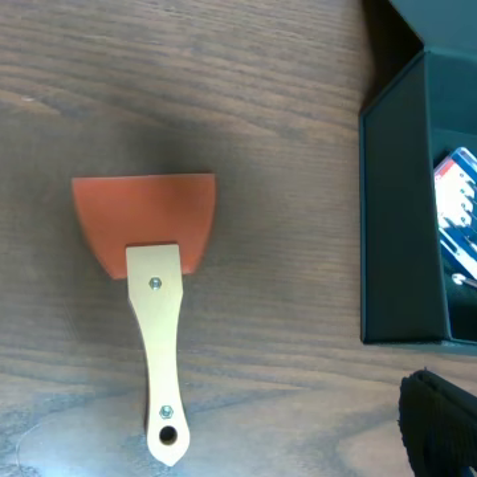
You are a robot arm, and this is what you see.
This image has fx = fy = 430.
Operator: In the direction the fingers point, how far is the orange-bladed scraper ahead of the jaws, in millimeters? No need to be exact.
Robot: The orange-bladed scraper is 192mm ahead.
